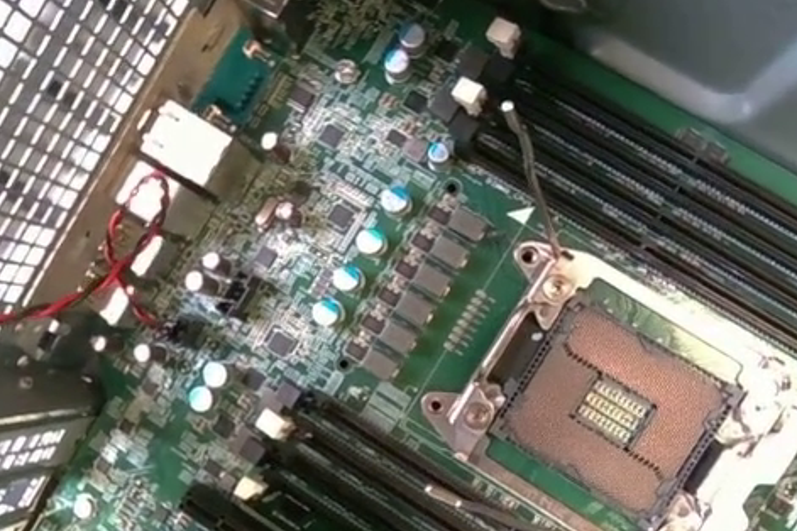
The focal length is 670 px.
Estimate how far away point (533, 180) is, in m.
0.20
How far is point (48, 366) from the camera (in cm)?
21.3
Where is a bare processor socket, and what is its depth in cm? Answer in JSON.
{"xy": [610, 413], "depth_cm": 20.7}
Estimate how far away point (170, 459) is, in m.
0.22
